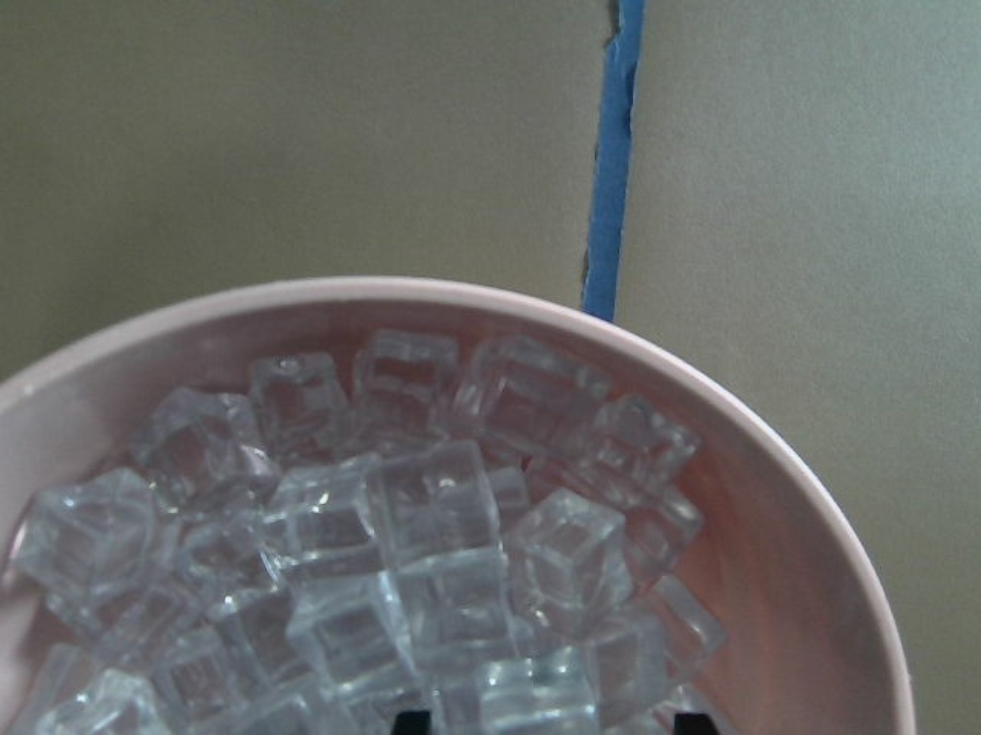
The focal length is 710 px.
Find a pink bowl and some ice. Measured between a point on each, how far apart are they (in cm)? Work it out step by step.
Pink bowl: at (813, 662), depth ≈ 15.2 cm
Ice: at (570, 574), depth ≈ 16.1 cm
Gap in the image plane ≈ 5.3 cm
Depth gap = 16.1 − 15.2 = 0.9 cm
Distance = √(gap in the image plane² + depth gap²) = √(5.3² + 0.9²) = 5.4 cm
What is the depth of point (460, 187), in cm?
20.5
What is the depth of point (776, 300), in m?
0.220
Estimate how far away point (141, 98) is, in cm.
19.3
